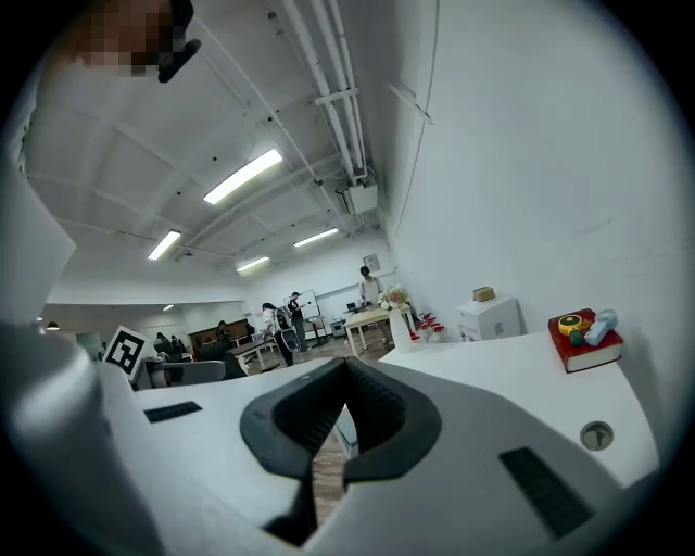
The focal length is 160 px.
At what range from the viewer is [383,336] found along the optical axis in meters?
3.524

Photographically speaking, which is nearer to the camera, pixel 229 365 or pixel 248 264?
pixel 229 365

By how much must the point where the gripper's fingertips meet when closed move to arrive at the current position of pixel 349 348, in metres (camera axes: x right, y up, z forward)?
(0.134, -1.696, 3.749)

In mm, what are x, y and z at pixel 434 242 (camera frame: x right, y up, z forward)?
(1044, 395, 1727)

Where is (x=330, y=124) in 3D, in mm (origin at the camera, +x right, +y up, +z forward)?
(-179, 2068, 1748)

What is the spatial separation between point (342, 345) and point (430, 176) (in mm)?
4089

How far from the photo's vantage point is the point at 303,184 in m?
2.903

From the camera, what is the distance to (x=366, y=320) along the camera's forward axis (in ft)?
7.943

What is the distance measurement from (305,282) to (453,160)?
213.43 inches

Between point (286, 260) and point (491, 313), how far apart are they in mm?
5986

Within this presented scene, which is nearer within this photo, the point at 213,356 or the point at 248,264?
the point at 213,356

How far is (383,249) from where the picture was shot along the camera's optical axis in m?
5.557

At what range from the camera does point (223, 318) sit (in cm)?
537.6

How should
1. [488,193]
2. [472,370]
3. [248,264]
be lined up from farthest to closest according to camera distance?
[248,264] > [488,193] > [472,370]

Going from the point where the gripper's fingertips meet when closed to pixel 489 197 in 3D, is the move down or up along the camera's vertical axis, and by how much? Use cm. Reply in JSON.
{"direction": "up", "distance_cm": 50.2}

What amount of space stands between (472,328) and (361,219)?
4.601m

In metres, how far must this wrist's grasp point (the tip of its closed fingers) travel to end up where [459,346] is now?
0.798

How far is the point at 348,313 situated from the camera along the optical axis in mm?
5415

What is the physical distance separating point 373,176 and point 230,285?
598.2 cm

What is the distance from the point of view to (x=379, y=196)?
3.745 m

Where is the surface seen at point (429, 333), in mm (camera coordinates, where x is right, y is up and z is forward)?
(1030, -686, 1793)

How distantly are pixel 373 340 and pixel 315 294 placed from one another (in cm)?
266.3

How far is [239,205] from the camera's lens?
3.055m

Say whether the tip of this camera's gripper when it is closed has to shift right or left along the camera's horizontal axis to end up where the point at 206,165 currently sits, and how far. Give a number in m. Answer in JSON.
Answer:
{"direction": "left", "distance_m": 2.332}

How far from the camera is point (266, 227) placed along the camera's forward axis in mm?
4283

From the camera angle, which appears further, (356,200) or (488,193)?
(356,200)

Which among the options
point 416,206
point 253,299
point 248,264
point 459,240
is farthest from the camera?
point 253,299
